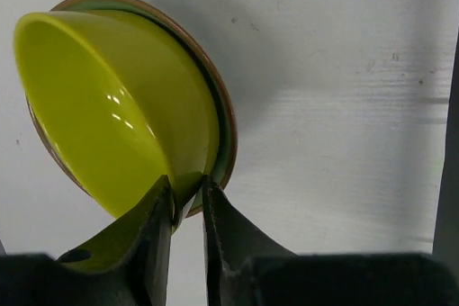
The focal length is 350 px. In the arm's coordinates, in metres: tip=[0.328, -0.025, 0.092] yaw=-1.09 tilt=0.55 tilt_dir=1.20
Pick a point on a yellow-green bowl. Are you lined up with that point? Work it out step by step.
Yellow-green bowl: pixel (71, 58)
Going straight down, the gripper lands at: (241, 109)
Error right in the image: about -0.071 m
Error up in the image: about 0.038 m
Image right, in the arm's axes = (cos(yaw), sin(yaw)) = (cos(-1.09), sin(-1.09)) = (0.462, -0.887)
Image up, in the arm's axes = (-sin(yaw), cos(yaw)) = (0.887, 0.462)
Move = error right * image right + error up * image up = -0.071 * (0.462, -0.887) + 0.038 * (0.887, 0.462) = (0.001, 0.081) m
New position = tip + move = (0.328, -0.025) + (0.001, 0.081) = (0.329, 0.056) m
Distance to move = sqrt(0.001^2 + 0.081^2) = 0.081 m
Lined up (within 0.02 m)? 0.081 >= 0.02, so no
